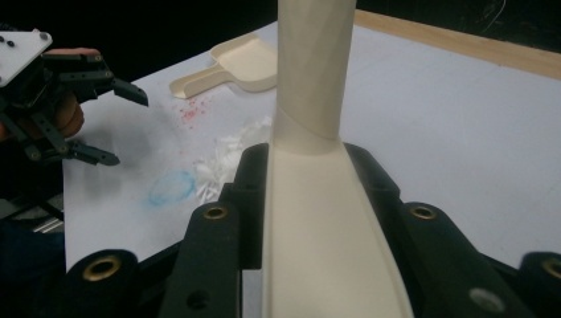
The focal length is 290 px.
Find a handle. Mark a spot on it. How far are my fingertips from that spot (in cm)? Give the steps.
Where the fingertips would meet: pixel (302, 175), depth ≈ 11.2 cm
Handle: pixel (192, 84), depth ≈ 40.8 cm
Forward = object depth - fingertip depth = 40.8 - 11.2 = 29.6 cm
Right of the fingertips ≈ -13.3 cm
Down from the fingertips ≈ -11.2 cm
Straight-line distance = sqrt(forward^2 + right^2 + down^2) = sqrt(29.6^2 + (-13.3)^2 + (-11.2)^2) = 34.3 cm
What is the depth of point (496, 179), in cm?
23.2
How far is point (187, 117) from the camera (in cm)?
38.2
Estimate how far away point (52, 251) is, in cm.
30.8
